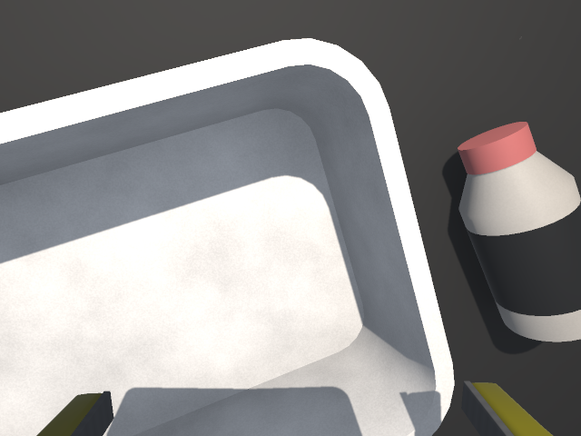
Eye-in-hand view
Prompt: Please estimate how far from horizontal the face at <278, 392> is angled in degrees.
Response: 90

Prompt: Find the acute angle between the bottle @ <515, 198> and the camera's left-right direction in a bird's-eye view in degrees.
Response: 63

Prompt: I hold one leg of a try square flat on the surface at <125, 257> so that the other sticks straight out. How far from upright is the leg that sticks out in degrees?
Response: 0

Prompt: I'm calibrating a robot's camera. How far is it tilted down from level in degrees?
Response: 77

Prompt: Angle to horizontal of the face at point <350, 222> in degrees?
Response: 90

